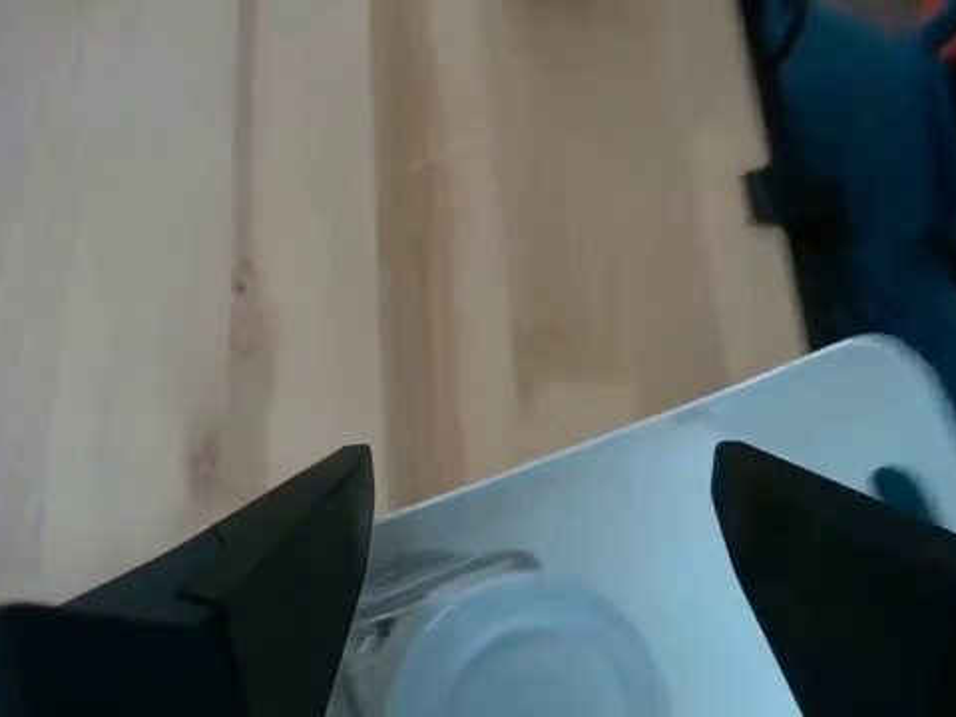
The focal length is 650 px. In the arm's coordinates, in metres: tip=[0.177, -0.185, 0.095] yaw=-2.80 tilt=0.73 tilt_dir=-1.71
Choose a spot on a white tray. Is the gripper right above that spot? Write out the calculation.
White tray: at (829, 431)
Going straight down, the gripper lands at: (387, 512)
Gap right in the image ≈ 0.124 m
Gap up in the image ≈ 0.024 m
Image right, in the arm's axes = (cos(yaw), sin(yaw)) = (cos(-2.80), sin(-2.80)) = (-0.942, -0.335)
Image up, in the arm's axes = (-sin(yaw), cos(yaw)) = (0.335, -0.942)
Move = gap right × image right + gap up × image up = 0.124 × (-0.942, -0.335) + 0.024 × (0.335, -0.942) = (-0.109, -0.064) m
Target = tip + move = (0.177, -0.185) + (-0.109, -0.064) = (0.068, -0.249) m
Distance to move = √((-0.109)² + (-0.064)²) = 0.126 m
Lined up (within 0.02 m)? 0.126 ≥ 0.02, so no
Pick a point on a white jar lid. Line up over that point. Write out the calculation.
White jar lid: at (518, 648)
Going straight down, the gripper lands at: (387, 512)
Gap right in the image ≈ 0.043 m
Gap up in the image ≈ -0.041 m
Image right, in the arm's axes = (cos(yaw), sin(yaw)) = (cos(-2.80), sin(-2.80)) = (-0.942, -0.335)
Image up, in the arm's axes = (-sin(yaw), cos(yaw)) = (0.335, -0.942)
Move = gap right × image right + gap up × image up = 0.043 × (-0.942, -0.335) + (-0.041) × (0.335, -0.942) = (-0.054, 0.024) m
Target = tip + move = (0.177, -0.185) + (-0.054, 0.024) = (0.123, -0.161) m
Distance to move = √((-0.054)² + 0.024²) = 0.059 m
Lined up already (within 0.02 m)? 0.059 ≥ 0.02, so no
